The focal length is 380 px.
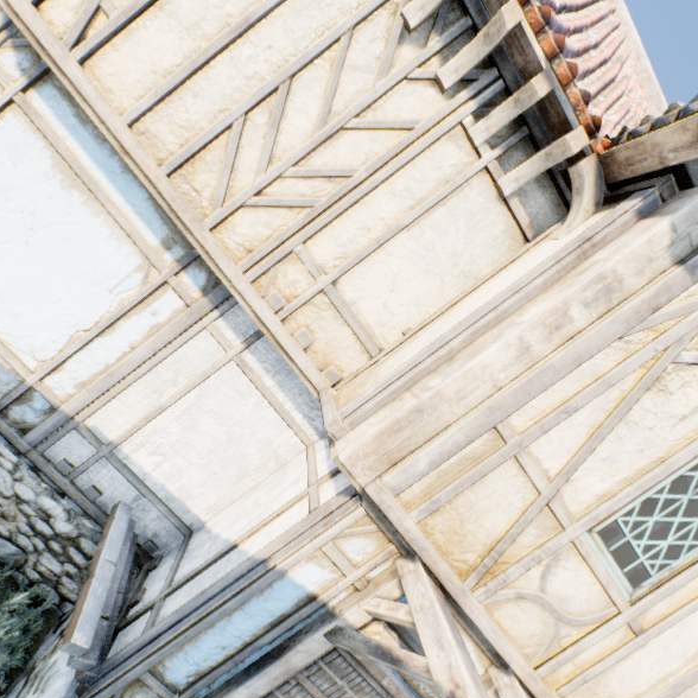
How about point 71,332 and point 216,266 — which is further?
point 71,332

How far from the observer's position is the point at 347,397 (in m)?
3.17

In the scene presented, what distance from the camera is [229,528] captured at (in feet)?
12.7

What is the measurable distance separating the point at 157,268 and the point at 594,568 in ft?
15.3

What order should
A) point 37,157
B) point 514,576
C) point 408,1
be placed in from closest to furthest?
point 514,576, point 408,1, point 37,157

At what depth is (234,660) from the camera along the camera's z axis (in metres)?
2.93

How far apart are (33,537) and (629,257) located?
19.8 ft

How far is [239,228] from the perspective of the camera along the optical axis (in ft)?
10.8

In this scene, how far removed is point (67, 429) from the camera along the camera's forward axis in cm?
395

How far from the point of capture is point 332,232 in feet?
11.2

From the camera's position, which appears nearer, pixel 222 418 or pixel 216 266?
pixel 216 266

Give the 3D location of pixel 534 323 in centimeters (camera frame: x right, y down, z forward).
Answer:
(122, -16, 255)

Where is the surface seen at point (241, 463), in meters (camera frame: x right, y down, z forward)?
(-1.25, 1.33, 4.31)

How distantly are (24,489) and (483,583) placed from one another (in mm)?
4568

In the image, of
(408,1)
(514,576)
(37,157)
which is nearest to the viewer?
(514,576)

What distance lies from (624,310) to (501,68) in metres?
2.27

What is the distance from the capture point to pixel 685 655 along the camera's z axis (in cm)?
330

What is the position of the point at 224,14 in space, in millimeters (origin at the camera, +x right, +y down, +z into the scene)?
(-968, -2585, 3002)

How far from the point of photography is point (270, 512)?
3.63 meters

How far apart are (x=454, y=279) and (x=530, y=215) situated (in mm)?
895

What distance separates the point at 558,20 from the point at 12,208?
5.19 metres

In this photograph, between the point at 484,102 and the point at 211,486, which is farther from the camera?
the point at 211,486

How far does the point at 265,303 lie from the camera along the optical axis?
3.39 metres
